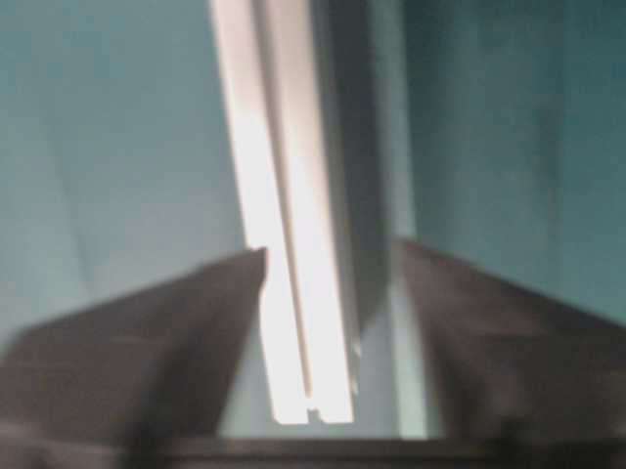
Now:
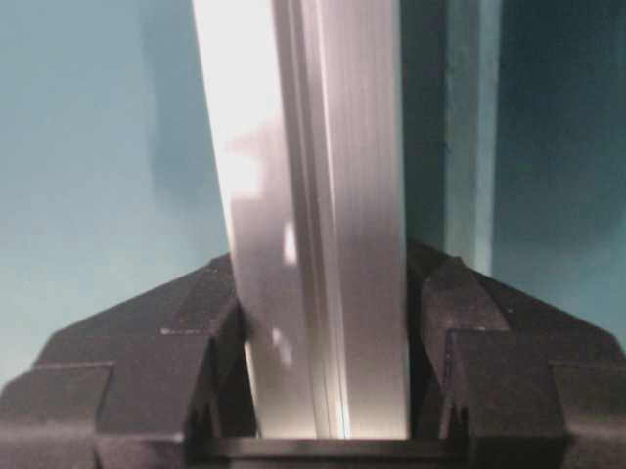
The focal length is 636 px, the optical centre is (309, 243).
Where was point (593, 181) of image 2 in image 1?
[473, 135]
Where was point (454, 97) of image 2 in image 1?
[383, 83]
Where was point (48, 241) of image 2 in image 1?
[133, 182]
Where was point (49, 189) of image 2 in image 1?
[136, 146]
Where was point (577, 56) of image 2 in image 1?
[454, 56]
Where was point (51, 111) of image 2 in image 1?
[141, 96]
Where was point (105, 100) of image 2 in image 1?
[174, 88]
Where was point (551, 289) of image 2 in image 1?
[455, 209]
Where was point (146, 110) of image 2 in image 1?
[198, 95]
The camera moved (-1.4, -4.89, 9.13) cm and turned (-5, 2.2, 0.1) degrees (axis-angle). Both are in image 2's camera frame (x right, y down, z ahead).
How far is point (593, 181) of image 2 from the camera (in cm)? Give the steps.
Same point in image 1: (473, 135)
Lens distortion: small
Without the rotation = (473, 135) rotated by (5, -2.2, -0.1) degrees = (450, 78)
Shift in x = 450 - 593 = -143 px
Pixels from centre = 450 - 309 = 141 px
Depth = (focal length · move right - pixels from centre · move ahead) / shift = (636 · (-1.4) - 141 · 9.13) / (-143) = (-890.4 - 1287.33) / (-143) = -2177.73 / (-143) = 15.2 cm
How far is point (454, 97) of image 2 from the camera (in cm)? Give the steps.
Same point in image 1: (383, 83)
Lens distortion: small
Without the rotation = (383, 83) rotated by (5, -2.2, -0.1) degrees = (360, 23)
Shift in x = 360 - 454 = -94 px
Pixels from centre = 360 - 309 = 51 px
Depth = (focal length · move right - pixels from centre · move ahead) / shift = (636 · (-1.4) - 51 · 9.13) / (-94) = (-890.4 - 465.63) / (-94) = -1356.03 / (-94) = 14.4 cm
